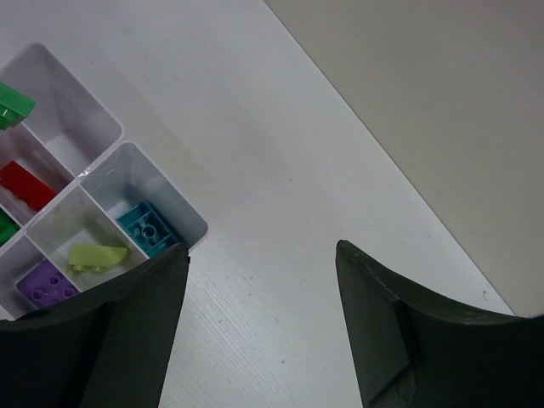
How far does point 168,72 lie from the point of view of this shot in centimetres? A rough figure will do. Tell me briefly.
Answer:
About 42 cm.
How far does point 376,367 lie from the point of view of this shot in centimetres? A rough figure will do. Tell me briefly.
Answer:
About 9 cm.
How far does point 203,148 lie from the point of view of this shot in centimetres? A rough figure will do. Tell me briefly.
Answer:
About 41 cm.
